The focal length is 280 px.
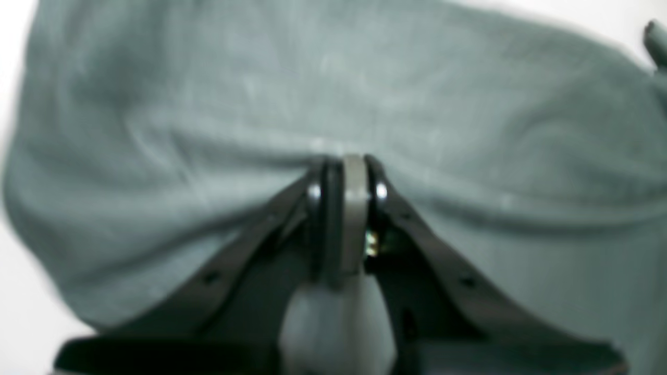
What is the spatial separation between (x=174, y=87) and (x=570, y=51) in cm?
25.3

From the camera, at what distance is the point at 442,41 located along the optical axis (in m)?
0.172

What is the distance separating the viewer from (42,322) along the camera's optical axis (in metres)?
0.104

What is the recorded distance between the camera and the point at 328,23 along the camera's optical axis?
0.151 metres

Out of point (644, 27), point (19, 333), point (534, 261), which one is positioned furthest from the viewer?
point (644, 27)

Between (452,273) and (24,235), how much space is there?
0.147 meters

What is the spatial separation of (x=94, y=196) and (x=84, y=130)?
1.04 inches

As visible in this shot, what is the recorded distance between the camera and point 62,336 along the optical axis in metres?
0.105

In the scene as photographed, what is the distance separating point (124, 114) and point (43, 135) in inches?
1.09

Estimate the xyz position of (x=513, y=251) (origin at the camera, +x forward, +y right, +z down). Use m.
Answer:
(0.161, 0.100, 0.035)

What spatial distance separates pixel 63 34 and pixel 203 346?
0.145 m

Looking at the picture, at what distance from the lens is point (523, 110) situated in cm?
17.8

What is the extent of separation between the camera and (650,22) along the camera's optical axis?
0.228m

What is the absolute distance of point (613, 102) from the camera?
20.1cm

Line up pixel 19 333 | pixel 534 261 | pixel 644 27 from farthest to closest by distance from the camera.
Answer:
pixel 644 27
pixel 534 261
pixel 19 333

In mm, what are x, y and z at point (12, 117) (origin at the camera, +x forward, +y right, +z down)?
(106, -125, -28)

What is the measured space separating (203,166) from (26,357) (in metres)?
0.094

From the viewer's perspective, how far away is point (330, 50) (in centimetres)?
15.1

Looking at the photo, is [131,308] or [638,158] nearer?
[131,308]

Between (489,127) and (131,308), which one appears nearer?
(131,308)

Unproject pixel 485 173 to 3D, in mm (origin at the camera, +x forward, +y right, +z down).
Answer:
(160, 83, -10)

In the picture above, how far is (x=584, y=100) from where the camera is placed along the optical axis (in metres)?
0.195

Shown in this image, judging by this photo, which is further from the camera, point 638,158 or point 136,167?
point 638,158
